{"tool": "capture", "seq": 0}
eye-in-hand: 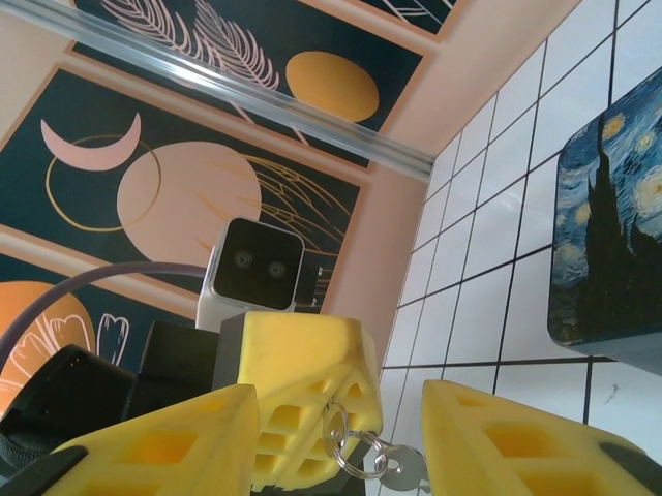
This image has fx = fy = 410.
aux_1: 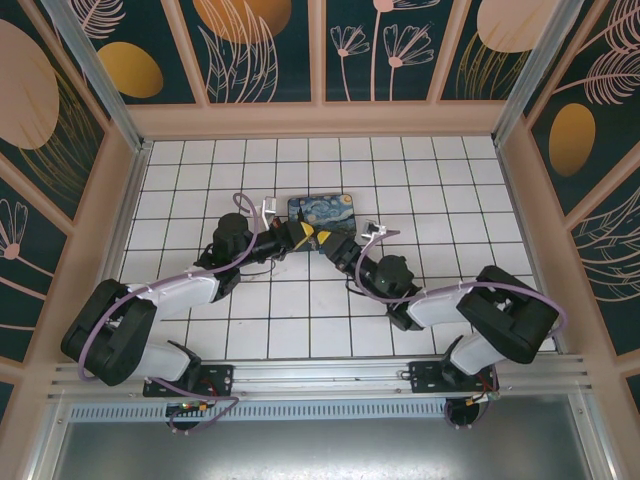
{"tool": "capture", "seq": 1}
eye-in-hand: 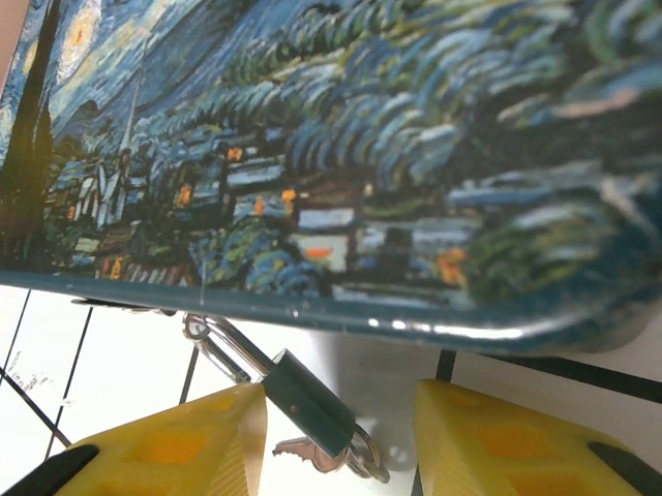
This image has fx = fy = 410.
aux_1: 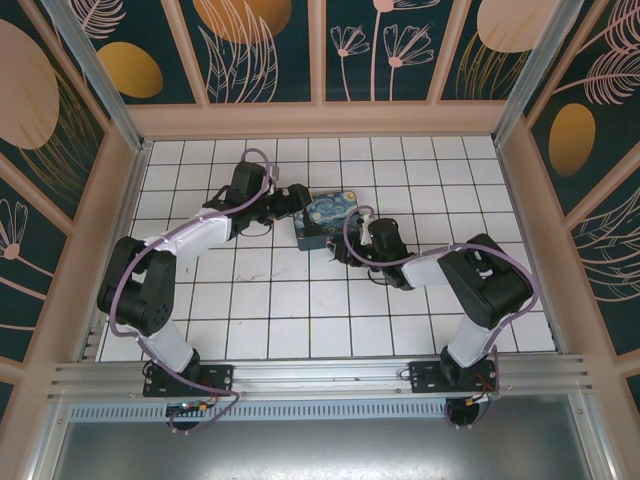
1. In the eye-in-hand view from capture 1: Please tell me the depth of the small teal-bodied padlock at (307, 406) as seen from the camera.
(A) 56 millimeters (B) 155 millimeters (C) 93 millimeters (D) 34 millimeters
C
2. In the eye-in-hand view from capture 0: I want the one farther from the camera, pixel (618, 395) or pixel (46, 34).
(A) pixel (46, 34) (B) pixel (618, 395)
A
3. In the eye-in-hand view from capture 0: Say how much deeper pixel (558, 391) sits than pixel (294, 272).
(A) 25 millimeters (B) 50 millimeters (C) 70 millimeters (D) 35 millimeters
C
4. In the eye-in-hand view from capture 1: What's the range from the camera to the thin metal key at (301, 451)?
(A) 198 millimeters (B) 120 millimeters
B
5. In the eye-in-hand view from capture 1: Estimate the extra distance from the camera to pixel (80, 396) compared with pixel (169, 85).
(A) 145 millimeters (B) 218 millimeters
A
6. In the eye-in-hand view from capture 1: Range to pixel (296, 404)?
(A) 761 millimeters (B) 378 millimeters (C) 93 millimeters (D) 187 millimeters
C
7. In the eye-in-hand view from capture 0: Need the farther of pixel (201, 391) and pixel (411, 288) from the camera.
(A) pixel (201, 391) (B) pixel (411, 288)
B
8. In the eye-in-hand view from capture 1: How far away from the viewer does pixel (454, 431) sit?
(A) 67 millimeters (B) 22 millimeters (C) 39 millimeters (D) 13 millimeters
A
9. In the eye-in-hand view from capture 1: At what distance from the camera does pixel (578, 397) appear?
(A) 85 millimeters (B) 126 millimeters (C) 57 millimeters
A
